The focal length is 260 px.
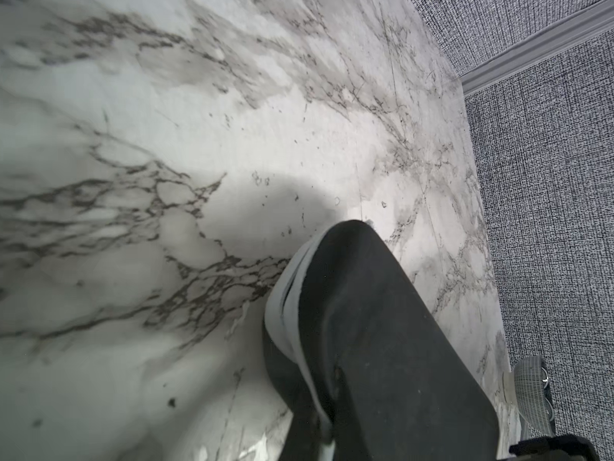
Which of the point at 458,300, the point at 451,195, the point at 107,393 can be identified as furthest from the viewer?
the point at 451,195

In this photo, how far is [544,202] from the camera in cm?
53.3

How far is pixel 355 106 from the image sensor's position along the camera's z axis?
0.20 metres

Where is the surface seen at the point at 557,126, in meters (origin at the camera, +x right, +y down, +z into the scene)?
(0.526, -0.205, 0.520)

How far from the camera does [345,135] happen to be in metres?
0.18

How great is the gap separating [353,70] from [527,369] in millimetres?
521

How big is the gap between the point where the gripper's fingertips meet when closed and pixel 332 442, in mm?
28

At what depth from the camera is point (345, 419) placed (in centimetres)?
6.8

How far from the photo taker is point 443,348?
6.20 inches

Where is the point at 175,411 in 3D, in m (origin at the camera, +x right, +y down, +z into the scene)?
(-0.043, 0.055, 0.085)

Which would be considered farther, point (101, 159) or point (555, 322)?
point (555, 322)

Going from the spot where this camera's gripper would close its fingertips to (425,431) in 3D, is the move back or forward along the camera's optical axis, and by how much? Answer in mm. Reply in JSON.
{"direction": "forward", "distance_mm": 27}

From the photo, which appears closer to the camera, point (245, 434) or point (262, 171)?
point (245, 434)

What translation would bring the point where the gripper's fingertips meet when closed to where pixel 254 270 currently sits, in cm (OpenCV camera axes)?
(-2.7, -3.6, 2.0)

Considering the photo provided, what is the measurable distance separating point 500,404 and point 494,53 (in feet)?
2.12

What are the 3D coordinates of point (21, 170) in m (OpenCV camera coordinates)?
(-0.073, -0.014, 0.070)

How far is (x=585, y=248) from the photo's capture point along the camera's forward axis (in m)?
0.49

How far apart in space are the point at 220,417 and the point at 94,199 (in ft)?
0.26

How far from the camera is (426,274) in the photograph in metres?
0.25

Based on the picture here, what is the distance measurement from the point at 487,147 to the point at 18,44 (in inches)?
29.37

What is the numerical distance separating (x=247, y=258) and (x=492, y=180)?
2.235 feet

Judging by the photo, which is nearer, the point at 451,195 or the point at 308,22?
the point at 308,22

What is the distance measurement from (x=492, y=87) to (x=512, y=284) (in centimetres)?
43.3

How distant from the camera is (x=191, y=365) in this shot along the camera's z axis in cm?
9.0

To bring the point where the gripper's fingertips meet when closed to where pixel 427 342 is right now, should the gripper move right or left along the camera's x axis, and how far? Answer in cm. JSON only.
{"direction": "right", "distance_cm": 6.8}

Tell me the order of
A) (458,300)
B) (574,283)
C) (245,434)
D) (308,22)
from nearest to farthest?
(245,434)
(308,22)
(458,300)
(574,283)

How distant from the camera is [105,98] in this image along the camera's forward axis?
8.5 cm
